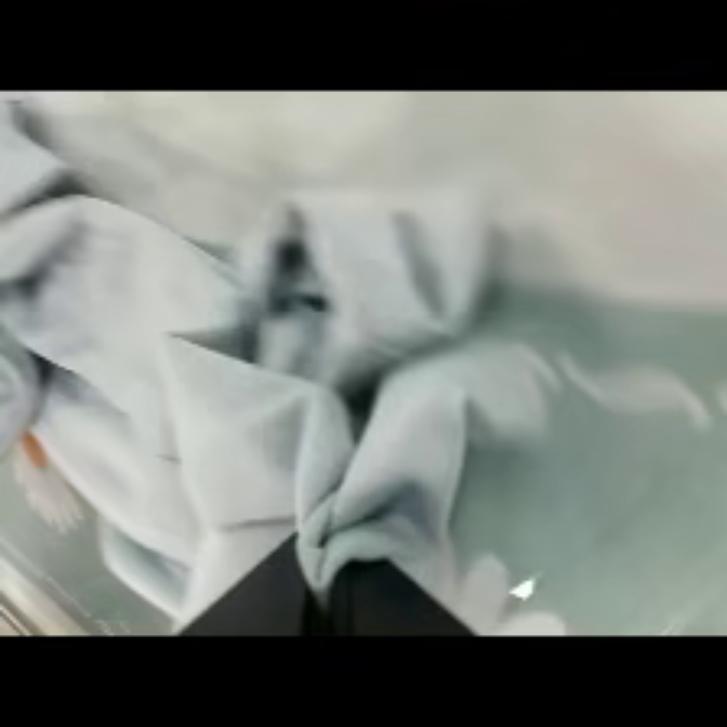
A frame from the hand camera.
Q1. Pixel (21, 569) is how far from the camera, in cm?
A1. 53.7 centimeters

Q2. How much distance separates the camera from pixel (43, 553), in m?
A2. 0.501 meters

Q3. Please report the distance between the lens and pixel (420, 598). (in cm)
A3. 14.5 centimeters

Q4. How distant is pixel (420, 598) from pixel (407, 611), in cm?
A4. 0.7 centimeters

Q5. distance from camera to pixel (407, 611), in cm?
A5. 13.9 centimeters

